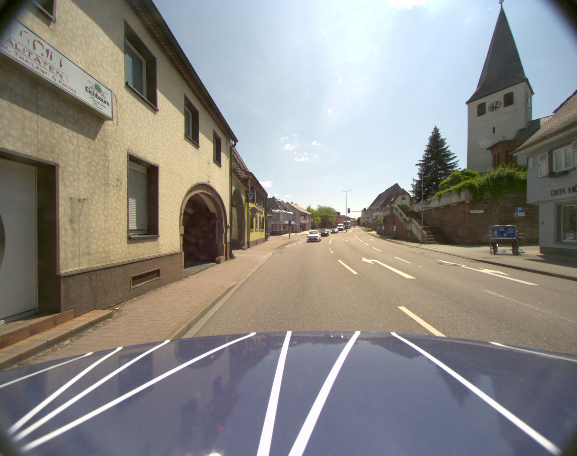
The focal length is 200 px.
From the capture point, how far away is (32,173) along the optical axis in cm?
258

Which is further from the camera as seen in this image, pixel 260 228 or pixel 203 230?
pixel 260 228

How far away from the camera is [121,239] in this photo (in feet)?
12.9

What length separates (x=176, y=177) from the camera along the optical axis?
226 inches

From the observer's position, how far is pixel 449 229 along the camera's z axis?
70.3 feet

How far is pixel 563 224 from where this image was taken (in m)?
9.86

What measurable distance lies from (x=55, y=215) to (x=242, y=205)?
12.0 metres

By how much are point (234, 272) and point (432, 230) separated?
24108mm

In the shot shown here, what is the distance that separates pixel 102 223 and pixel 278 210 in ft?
174

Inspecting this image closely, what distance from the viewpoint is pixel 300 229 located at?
214ft

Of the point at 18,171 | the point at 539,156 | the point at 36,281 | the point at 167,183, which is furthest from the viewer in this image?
the point at 539,156

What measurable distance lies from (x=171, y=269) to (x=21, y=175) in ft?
10.9

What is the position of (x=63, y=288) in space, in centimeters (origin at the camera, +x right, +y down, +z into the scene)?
(-320, 82, 288)

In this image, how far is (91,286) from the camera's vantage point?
3.28 m

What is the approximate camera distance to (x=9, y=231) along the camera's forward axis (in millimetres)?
2583

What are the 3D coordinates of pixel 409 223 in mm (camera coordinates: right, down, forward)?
(15209, -819, 25790)

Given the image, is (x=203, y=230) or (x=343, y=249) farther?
(x=343, y=249)

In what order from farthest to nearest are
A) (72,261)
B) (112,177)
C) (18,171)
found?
(112,177) > (72,261) > (18,171)

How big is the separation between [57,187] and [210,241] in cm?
692

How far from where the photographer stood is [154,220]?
4859mm

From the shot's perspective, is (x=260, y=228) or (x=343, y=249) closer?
(x=343, y=249)

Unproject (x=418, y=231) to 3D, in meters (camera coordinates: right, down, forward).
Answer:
(14.30, 0.16, 22.53)

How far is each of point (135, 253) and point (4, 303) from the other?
5.89ft
